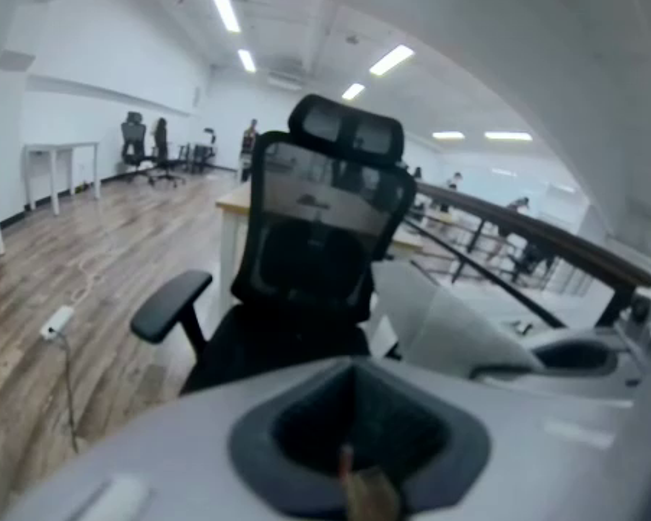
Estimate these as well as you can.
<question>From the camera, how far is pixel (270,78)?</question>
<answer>Roughly 455 cm.</answer>
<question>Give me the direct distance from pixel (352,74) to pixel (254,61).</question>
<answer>Just about 236 cm.</answer>
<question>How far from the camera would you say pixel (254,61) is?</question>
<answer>Estimated at 390 cm.</answer>
